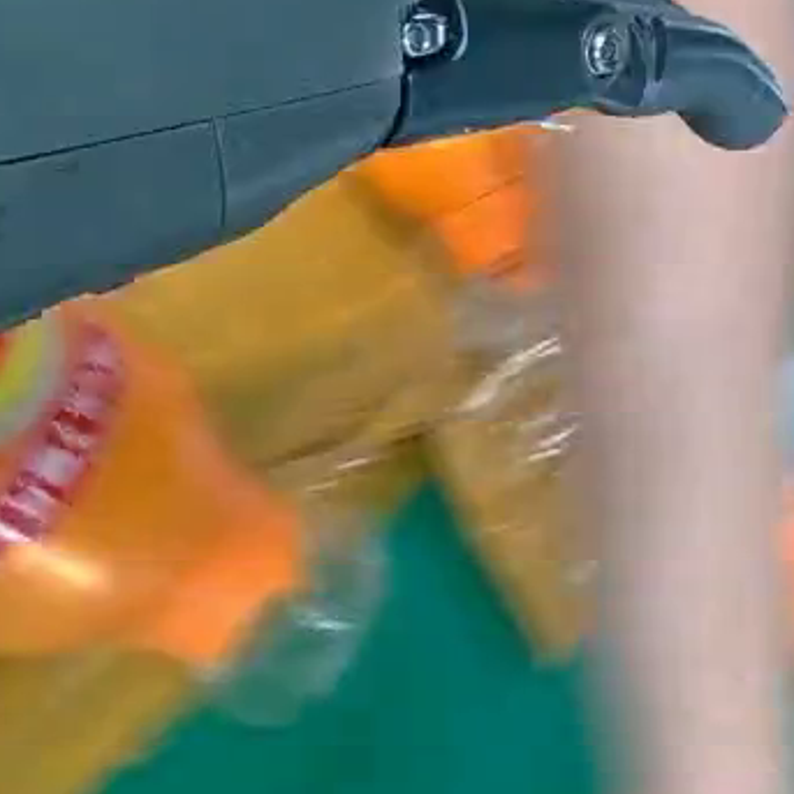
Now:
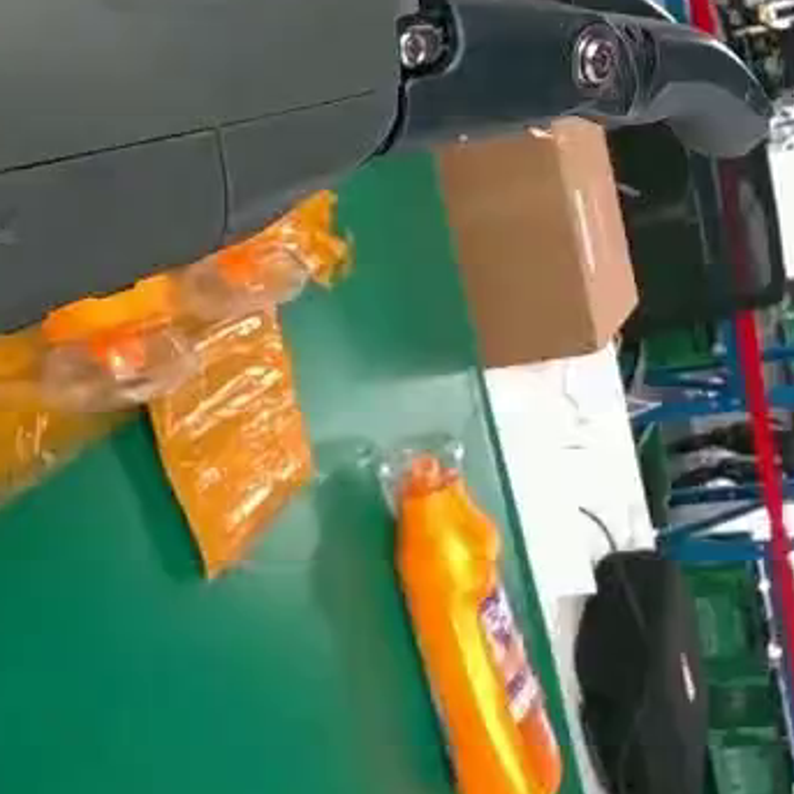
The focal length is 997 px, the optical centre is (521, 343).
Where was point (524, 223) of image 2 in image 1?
out of view
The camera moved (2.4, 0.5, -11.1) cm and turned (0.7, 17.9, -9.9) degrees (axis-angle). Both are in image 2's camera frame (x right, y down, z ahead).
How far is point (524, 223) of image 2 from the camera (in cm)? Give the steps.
Match in image 1: out of view, so can't triangulate
Depth: about 82.0 cm
